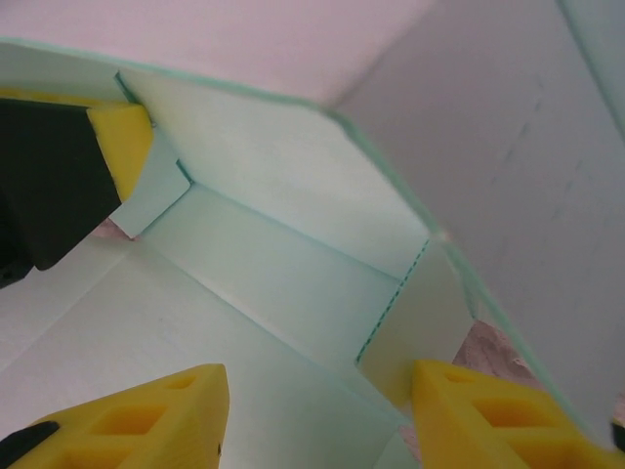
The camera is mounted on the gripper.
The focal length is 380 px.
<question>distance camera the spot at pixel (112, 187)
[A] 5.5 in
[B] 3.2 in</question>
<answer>A</answer>
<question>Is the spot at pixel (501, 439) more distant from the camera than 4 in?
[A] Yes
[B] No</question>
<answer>B</answer>
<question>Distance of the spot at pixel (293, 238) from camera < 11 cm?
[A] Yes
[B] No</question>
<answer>B</answer>
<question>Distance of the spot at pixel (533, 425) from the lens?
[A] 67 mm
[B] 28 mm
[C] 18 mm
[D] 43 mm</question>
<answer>A</answer>
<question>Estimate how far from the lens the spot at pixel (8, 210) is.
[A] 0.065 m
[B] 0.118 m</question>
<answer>B</answer>
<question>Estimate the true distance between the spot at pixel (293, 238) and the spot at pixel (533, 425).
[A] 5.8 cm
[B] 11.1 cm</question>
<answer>B</answer>
